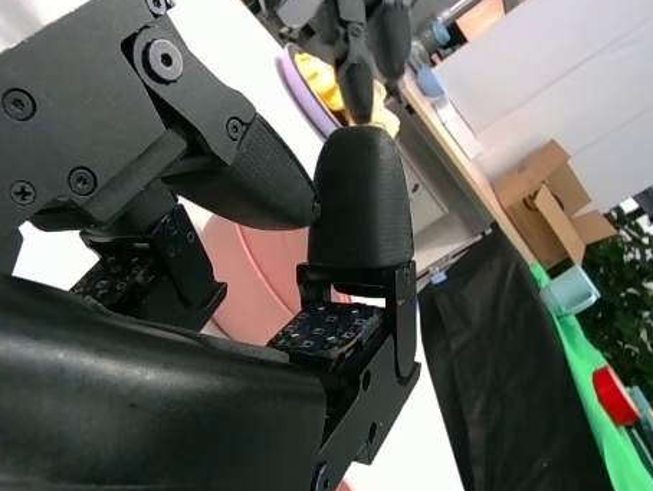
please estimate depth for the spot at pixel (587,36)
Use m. 1.873 m from the camera.
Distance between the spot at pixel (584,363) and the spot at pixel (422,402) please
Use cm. I get 52.7 cm.
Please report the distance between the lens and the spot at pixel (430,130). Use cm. About 172.8 cm.
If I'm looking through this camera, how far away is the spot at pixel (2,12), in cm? I'd estimate 35.9 cm.
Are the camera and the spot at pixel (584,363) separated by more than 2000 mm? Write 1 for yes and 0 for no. 0
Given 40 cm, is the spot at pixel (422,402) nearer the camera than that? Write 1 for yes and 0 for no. 0
